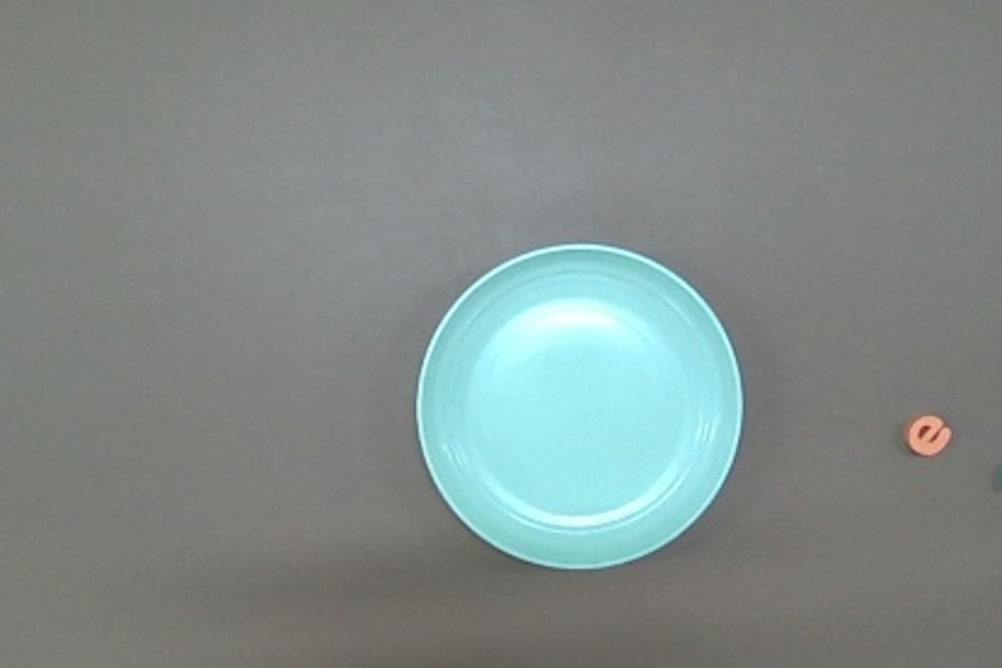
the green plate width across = 8 inches.
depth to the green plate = 23 inches.
